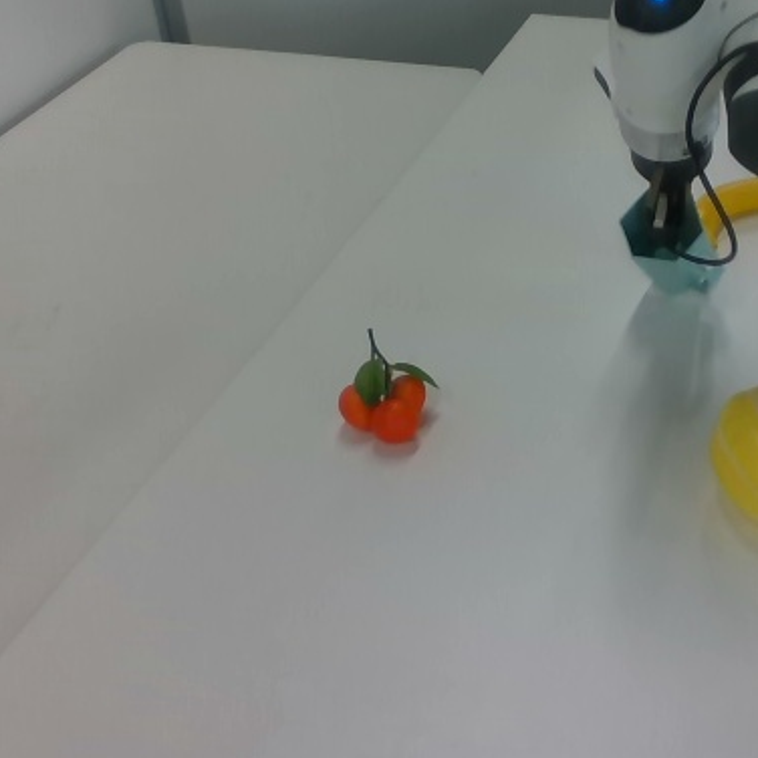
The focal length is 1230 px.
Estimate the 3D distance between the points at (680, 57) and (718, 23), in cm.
3.8
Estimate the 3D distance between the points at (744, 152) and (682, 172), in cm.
15.7
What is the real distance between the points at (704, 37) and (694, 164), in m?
0.18
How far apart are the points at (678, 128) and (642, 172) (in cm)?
10.2
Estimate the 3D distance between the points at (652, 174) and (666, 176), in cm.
1.3
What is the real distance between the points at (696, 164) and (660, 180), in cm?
3.6
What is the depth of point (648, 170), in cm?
109.4
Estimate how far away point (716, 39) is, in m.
0.94
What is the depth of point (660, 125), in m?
1.01
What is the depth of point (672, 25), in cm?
90.1
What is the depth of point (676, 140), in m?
1.02
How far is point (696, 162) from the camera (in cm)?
108.1
